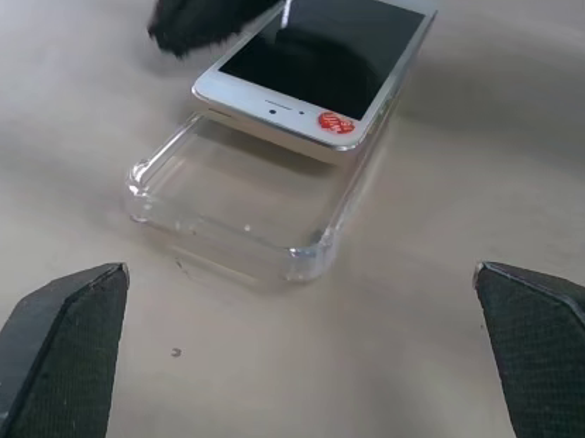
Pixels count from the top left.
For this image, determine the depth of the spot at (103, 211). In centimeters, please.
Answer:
14.7 cm
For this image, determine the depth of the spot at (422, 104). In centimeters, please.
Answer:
21.3 cm
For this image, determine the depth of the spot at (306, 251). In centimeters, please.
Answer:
14.1 cm
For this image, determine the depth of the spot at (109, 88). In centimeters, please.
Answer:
18.8 cm
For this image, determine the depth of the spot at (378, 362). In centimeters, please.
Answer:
12.4 cm
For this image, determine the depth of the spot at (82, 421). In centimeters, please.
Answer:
7.3 cm
